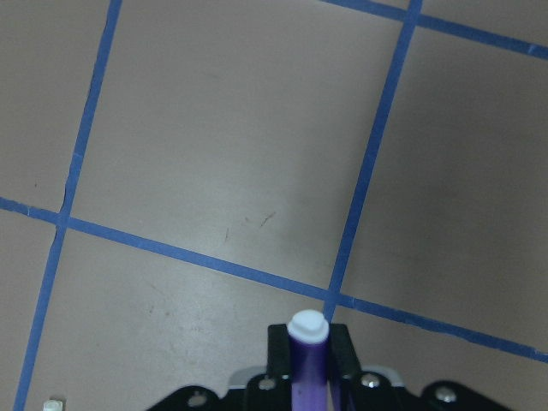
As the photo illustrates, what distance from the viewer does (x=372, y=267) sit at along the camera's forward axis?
33.8 centimetres

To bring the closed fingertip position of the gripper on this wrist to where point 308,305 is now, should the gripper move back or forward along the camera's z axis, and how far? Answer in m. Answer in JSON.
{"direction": "forward", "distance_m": 0.183}

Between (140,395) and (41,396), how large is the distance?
0.093 metres

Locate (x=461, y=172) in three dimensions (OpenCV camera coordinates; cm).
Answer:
(15.4, -2.9, 33.0)

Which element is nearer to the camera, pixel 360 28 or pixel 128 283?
pixel 360 28

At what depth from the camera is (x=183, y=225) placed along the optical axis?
0.344m

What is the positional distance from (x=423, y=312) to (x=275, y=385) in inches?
10.31

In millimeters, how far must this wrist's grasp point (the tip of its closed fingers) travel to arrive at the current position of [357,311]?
192

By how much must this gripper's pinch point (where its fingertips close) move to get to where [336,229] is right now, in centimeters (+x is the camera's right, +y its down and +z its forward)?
(3.9, -3.8, 17.8)

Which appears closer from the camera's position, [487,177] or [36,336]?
[487,177]

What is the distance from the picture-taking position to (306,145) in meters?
0.335

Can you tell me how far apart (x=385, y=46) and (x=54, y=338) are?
384 millimetres

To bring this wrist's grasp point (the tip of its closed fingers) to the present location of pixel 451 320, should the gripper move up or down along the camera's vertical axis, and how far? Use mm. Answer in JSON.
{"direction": "down", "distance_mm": 39}

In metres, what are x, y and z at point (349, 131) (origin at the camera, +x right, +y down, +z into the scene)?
(0.061, -0.063, 0.333)

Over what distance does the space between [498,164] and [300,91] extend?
0.175 m

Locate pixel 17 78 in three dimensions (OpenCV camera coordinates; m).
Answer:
(-0.225, -0.112, 0.344)

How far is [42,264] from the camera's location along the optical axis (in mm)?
352

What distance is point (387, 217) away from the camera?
33.5 centimetres

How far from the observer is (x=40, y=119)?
345 millimetres

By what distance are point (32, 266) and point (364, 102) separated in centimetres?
32.4

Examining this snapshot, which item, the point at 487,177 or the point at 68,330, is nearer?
the point at 487,177

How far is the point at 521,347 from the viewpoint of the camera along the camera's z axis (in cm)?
33.6

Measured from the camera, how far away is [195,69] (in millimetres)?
336

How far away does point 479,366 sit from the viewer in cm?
33.9

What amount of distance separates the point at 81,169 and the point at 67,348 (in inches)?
6.37
